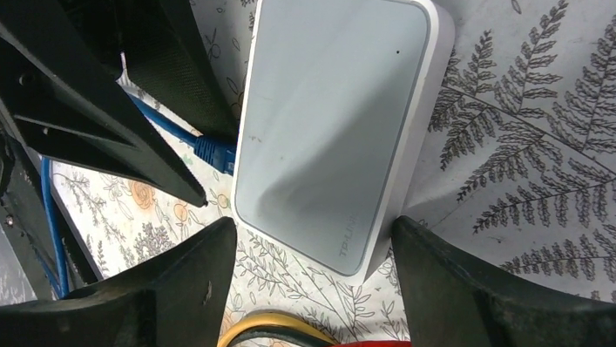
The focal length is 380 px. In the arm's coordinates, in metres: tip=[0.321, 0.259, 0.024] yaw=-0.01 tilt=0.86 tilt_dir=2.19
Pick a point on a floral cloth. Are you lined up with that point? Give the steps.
Floral cloth: pixel (547, 190)
Spot straight below the gripper: (314, 224)
Error right in the picture ≈ 0.077 m
Error up in the picture ≈ 0.020 m
Picture right, in the arm's axes = (cos(yaw), sin(yaw)) = (cos(-0.01), sin(-0.01)) = (1.000, -0.010)
Picture up, in the arm's axes = (-sin(yaw), cos(yaw)) = (0.010, 1.000)
Move = error right · picture right + error up · picture up = 0.077 · (1.000, -0.010) + 0.020 · (0.010, 1.000) = (0.077, 0.019) m
Goal = tip + move = (0.321, 0.259) + (0.077, 0.019) = (0.398, 0.278) m
Length of the move = √(0.077² + 0.019²) = 0.079 m
Lined up (within 0.02 m)? 0.079 ≥ 0.02, so no
